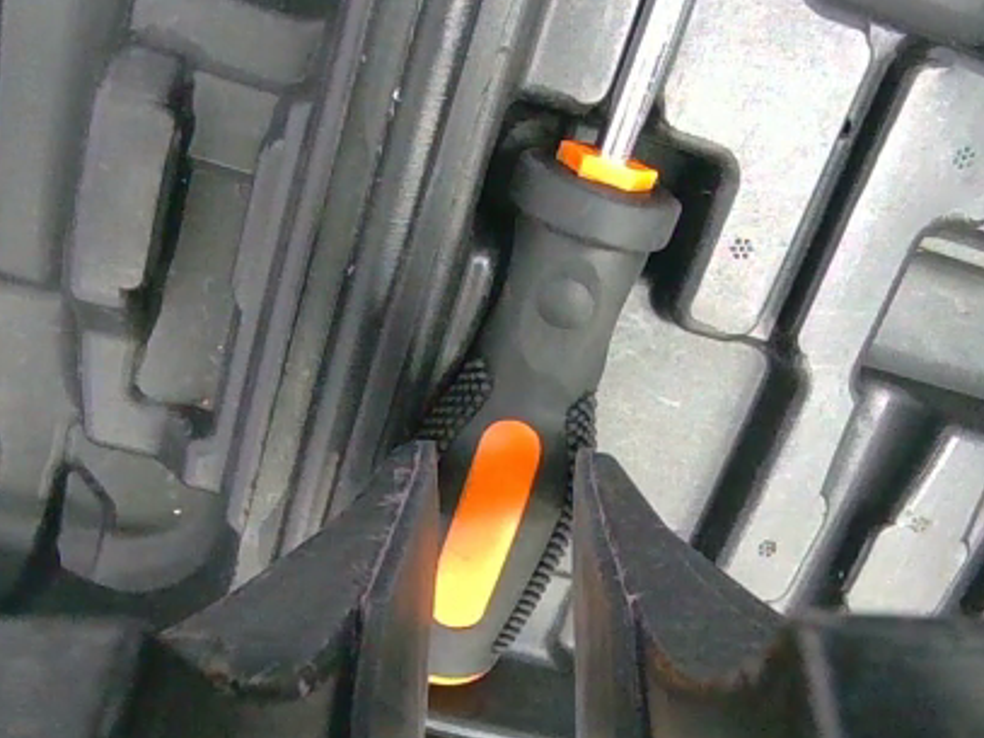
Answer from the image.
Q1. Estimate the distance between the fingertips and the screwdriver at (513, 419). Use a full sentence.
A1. From the end effector fingertips to the screwdriver at (513, 419) it is 1.1cm.

